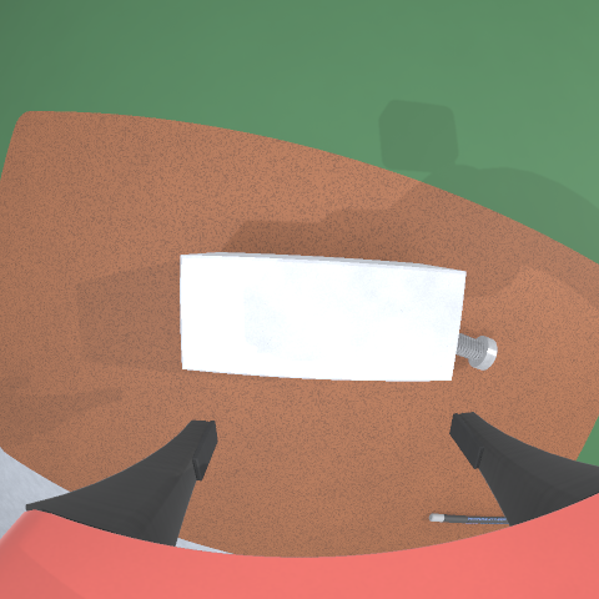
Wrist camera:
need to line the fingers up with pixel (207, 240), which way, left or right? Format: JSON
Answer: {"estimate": "left"}
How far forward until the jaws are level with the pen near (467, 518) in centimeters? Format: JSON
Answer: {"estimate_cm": 12.2}
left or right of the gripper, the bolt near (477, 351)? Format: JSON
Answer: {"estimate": "right"}
